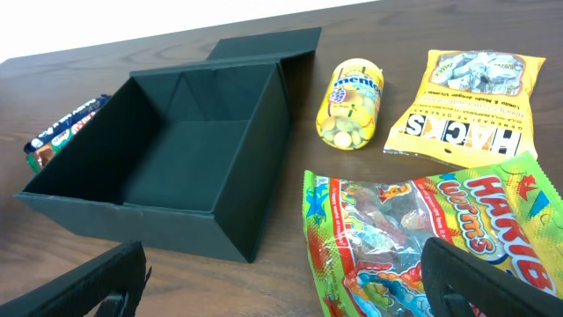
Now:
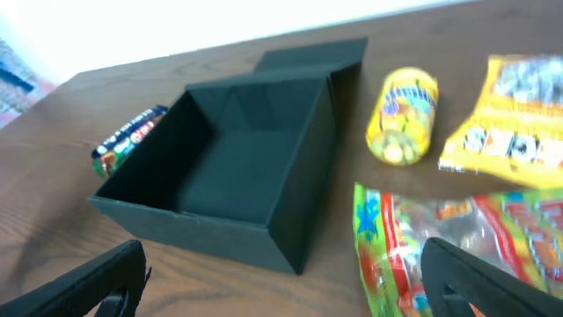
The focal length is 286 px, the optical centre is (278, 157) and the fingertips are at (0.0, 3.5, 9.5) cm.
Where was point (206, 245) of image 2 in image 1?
[152, 237]
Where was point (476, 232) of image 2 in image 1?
[414, 210]
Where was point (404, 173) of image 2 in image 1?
[352, 158]
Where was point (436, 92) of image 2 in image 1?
[381, 80]
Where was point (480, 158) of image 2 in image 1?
[419, 141]
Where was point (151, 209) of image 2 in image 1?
[89, 202]
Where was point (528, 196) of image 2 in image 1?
[458, 175]
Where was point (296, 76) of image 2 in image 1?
[246, 62]
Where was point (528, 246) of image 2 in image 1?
[457, 219]
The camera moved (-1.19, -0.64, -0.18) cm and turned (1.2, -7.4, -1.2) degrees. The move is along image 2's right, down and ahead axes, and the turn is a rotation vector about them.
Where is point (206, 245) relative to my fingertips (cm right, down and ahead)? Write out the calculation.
Same point in image 1: (152, 237)
Lens distortion: small
Without the rotation = (152, 237) rotated by (-1.2, 7.4, 1.2) degrees = (192, 237)
Parallax in x = 192 − 206 = -14 px
Pixels from centre = 192 − 278 = -86 px
Depth = (focal length × move right − pixels from centre × move ahead) ÷ parallax = (286 × (-1.19) − (-86) × (-0.18)) ÷ (-14) = (-340.34 − 15.48) ÷ (-14) = -355.82 ÷ (-14) = 25.4 cm
Right of the camera = (x − centre x) × depth ÷ focal length = (206 − 278) × 25.4 ÷ 286 = -6.4 cm
Down from the camera = (y − centre y) × depth ÷ focal length = (245 − 157) × 25.4 ÷ 286 = 7.8 cm
Offset = (right, down, depth) − fingertips = (-6.4, 7.8, 25.4) − (0.0, 3.5, 9.5) = (-6.4, 4.3, 15.9) cm
Between the fingers? no
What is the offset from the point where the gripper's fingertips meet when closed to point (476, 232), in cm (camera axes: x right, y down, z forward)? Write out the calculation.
Same point in image 1: (414, 210)
Lens distortion: small, but the parallax is too slight for a reliable depth
Depth ≈ 20.1 cm
Right of the camera = (x − centre x) × depth ÷ focal length = (476 − 278) × 20.1 ÷ 286 = 13.9 cm
Down from the camera = (y − centre y) × depth ÷ focal length = (232 − 157) × 20.1 ÷ 286 = 5.3 cm
Offset = (right, down, depth) − fingertips = (13.9, 5.3, 20.1) − (0.0, 3.5, 9.5) = (13.9, 1.8, 10.6) cm
Between the fingers? no
